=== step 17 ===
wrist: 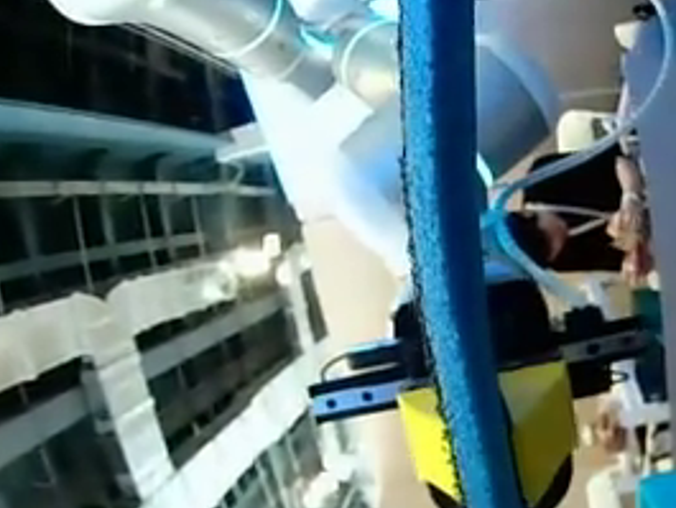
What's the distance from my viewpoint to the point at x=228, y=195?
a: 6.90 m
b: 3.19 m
a

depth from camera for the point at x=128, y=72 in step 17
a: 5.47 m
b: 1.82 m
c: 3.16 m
a

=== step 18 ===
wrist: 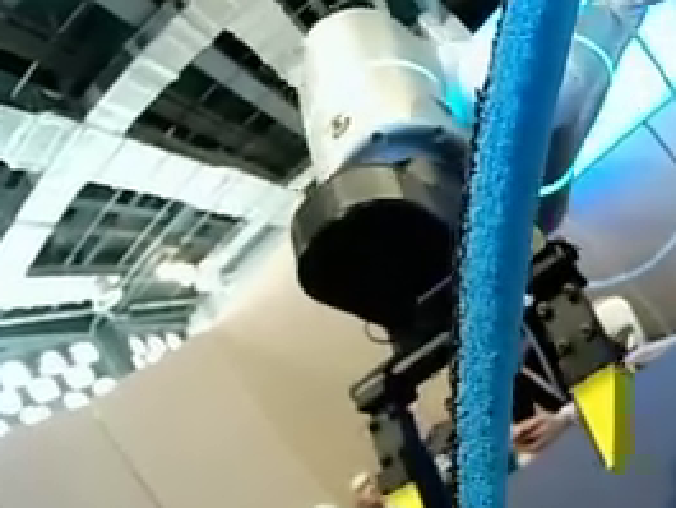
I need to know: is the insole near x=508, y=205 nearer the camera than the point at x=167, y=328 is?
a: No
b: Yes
b

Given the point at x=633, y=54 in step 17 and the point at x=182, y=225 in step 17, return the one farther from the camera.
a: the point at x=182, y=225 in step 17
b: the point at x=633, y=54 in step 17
a

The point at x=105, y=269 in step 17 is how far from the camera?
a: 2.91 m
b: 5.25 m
b

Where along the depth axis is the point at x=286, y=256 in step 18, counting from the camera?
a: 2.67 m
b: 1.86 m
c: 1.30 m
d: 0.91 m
a

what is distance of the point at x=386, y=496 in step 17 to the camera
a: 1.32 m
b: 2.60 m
b

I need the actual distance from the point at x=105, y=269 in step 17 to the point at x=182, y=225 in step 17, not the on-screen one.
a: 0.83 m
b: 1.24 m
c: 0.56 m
b

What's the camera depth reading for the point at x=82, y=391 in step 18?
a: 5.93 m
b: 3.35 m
a

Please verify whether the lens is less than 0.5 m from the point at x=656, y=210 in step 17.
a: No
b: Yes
a

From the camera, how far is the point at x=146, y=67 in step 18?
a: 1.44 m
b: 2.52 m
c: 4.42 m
c

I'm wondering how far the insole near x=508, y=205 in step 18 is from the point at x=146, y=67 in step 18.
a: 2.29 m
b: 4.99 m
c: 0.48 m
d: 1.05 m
b

